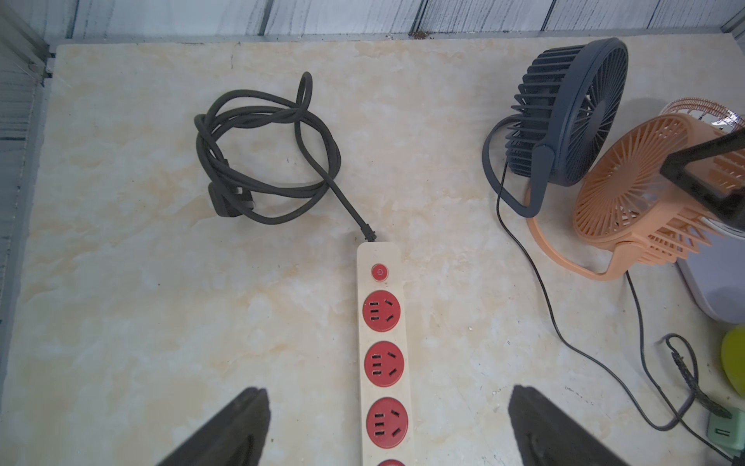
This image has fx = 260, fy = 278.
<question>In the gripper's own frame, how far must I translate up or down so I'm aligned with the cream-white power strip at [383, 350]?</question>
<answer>Down by 10 cm.</answer>
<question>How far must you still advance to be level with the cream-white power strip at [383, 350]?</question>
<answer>11 cm.</answer>
